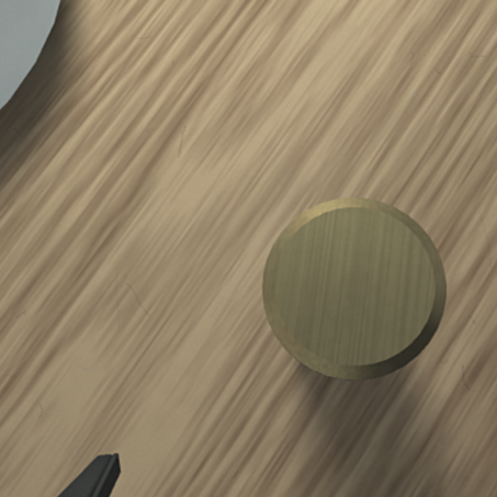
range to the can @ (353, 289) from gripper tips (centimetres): 5
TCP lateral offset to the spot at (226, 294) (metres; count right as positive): -0.05
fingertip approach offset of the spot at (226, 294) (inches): 7
